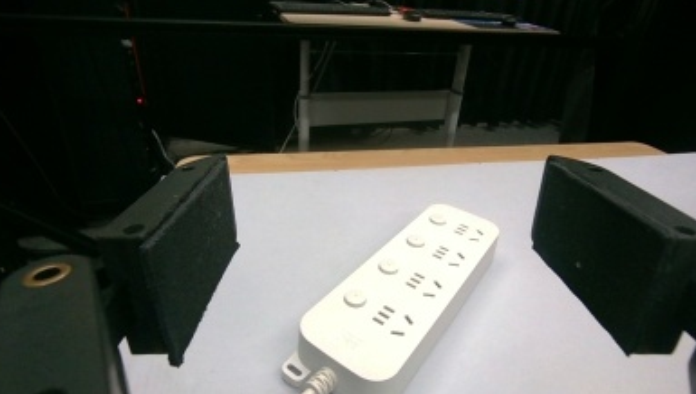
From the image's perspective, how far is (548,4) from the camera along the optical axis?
7.446 ft

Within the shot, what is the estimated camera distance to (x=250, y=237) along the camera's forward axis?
36.9 cm

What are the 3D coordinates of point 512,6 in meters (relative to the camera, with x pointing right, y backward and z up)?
(0.837, -1.963, 0.971)

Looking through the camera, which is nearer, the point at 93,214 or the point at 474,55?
the point at 93,214

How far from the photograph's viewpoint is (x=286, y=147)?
2.172 metres

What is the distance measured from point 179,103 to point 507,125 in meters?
2.198

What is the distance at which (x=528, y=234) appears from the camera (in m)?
0.399

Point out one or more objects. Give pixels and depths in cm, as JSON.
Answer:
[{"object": "power strip", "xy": [398, 295], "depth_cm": 26.6}]

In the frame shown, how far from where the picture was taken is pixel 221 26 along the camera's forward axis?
1009mm

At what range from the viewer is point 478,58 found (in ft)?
8.527

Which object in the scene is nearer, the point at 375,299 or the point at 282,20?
the point at 375,299

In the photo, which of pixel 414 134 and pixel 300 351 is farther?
pixel 414 134

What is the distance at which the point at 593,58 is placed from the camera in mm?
1478

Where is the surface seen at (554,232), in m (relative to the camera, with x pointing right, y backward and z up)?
(0.054, -0.101, -0.009)

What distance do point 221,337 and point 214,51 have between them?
192.4 centimetres

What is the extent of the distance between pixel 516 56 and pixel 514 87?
0.211 m

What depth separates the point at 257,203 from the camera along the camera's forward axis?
425 mm

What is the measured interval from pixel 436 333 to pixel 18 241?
1.486 m
